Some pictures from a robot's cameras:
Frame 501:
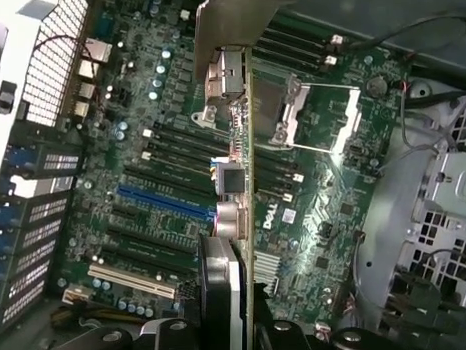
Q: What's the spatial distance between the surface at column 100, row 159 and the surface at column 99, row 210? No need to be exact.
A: 50 mm
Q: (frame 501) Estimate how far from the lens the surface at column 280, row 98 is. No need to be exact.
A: 388 mm
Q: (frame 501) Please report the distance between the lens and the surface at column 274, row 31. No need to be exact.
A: 387 mm
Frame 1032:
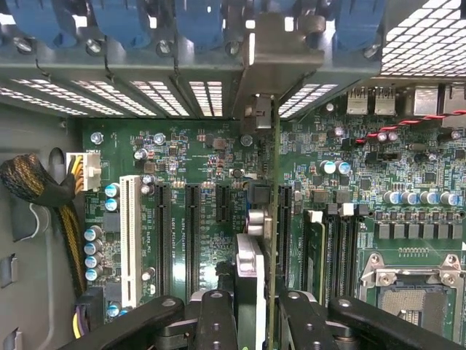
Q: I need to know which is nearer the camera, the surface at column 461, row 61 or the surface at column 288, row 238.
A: The surface at column 461, row 61
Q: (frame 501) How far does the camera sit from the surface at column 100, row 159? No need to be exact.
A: 375 mm
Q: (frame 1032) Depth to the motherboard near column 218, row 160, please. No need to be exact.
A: 195 mm
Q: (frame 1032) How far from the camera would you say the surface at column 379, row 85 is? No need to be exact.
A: 171 mm
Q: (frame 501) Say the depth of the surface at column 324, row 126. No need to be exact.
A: 397 mm
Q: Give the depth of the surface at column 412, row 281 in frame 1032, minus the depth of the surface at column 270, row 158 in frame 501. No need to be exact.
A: -187 mm
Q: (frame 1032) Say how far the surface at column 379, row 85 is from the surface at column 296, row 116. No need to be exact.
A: 52 mm
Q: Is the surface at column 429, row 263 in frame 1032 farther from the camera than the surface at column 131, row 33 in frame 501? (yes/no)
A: No
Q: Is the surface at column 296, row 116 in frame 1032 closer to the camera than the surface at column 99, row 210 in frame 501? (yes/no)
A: Yes
